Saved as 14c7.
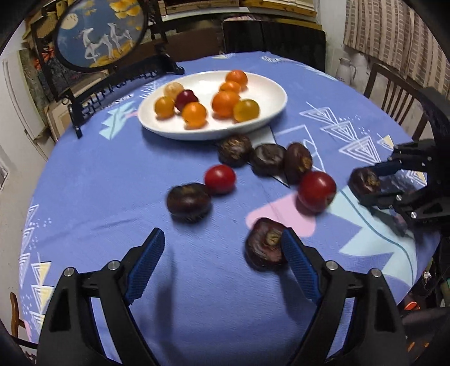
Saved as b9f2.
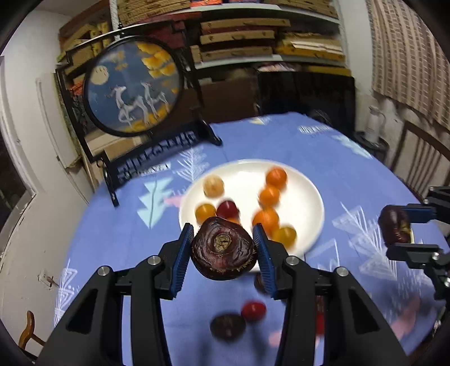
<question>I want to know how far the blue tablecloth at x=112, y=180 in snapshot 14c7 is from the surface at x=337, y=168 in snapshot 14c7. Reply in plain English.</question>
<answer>It comes to 29.9 centimetres.</answer>
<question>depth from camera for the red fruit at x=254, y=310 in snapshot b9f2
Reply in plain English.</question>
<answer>The depth is 16.2 centimetres.</answer>
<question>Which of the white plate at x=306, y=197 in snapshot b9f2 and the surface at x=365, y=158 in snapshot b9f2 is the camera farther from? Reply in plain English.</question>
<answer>The surface at x=365, y=158 in snapshot b9f2 is more distant.</answer>
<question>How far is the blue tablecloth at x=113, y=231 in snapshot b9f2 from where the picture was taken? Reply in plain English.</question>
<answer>Its depth is about 32.7 centimetres.</answer>
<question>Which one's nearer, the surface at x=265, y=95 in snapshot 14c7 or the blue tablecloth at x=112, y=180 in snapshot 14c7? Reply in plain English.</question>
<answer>The blue tablecloth at x=112, y=180 in snapshot 14c7 is closer to the camera.</answer>
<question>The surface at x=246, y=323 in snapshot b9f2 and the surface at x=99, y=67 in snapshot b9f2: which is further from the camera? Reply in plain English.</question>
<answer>Probably the surface at x=99, y=67 in snapshot b9f2.</answer>
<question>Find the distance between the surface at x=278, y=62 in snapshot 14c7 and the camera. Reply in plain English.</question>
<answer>It's about 46.2 centimetres away.</answer>
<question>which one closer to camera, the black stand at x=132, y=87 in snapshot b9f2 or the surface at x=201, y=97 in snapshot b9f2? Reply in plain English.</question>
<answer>Looks like the black stand at x=132, y=87 in snapshot b9f2.</answer>
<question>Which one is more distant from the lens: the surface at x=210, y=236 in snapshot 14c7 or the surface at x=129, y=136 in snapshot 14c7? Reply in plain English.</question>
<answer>The surface at x=129, y=136 in snapshot 14c7.</answer>
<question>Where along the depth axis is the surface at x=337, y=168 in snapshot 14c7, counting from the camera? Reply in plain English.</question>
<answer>It's about 18.2 centimetres away.</answer>
